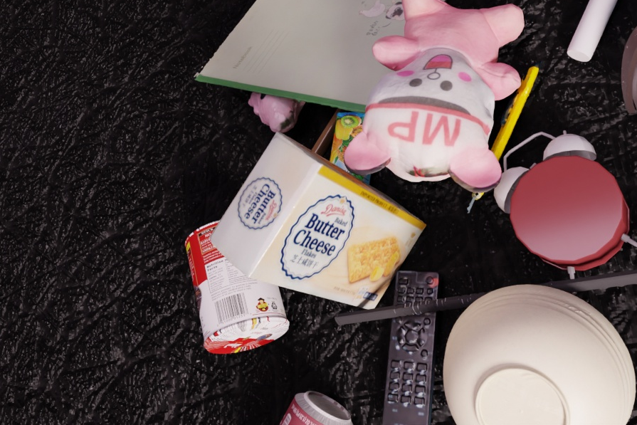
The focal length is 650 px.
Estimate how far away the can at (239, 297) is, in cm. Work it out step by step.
Opposite edges: (216, 221), (241, 352)
Physical size across the line of sight ~ 13.9 cm
Apparent size = sqrt((241 - 216)**2 + (352 - 221)**2) = 133 px
Depth = focal length * physical size / apparent size = 650 * 13.9 / 133 = 67.9 cm
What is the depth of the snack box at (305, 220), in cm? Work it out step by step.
Opposite edges: (238, 190), (389, 285)
Physical size across the line of sight ~ 15.8 cm
Apparent size = sqrt((389 - 238)**2 + (285 - 190)**2) = 178 px
Depth = focal length * physical size / apparent size = 650 * 15.8 / 178 = 57.7 cm
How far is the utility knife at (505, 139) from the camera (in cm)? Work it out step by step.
Opposite edges: (535, 65), (467, 212)
Physical size across the line of sight ~ 15.3 cm
Apparent size = sqrt((535 - 467)**2 + (212 - 65)**2) = 162 px
Depth = focal length * physical size / apparent size = 650 * 15.3 / 162 = 61.4 cm
